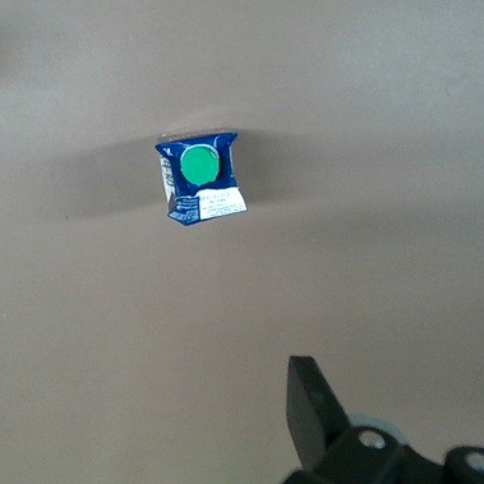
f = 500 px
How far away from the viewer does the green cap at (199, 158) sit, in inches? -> about 15.9 inches
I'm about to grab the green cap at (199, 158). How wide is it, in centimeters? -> about 3.1 centimeters
